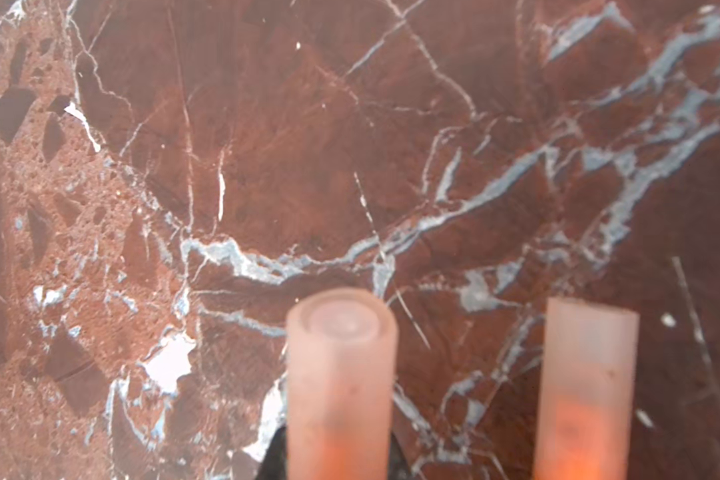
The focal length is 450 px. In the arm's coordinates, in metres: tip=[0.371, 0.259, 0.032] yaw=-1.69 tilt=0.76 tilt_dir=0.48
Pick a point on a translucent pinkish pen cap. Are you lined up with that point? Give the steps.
Translucent pinkish pen cap: pixel (591, 335)
Spot straight below the gripper: (363, 415)
Offset right in the image ≈ 0.050 m
Offset up in the image ≈ 0.024 m
Image right, in the arm's axes = (cos(yaw), sin(yaw)) = (cos(-1.69), sin(-1.69)) = (-0.119, -0.993)
Image up, in the arm's axes = (-sin(yaw), cos(yaw)) = (0.993, -0.119)
Move = offset right * image right + offset up * image up = 0.050 * (-0.119, -0.993) + 0.024 * (0.993, -0.119) = (0.018, -0.053) m
New position = tip + move = (0.371, 0.259) + (0.018, -0.053) = (0.389, 0.206) m
Length of the move = sqrt(0.018^2 + (-0.053)^2) = 0.056 m
Lined up (within 0.02 m)? 0.056 >= 0.02, so no
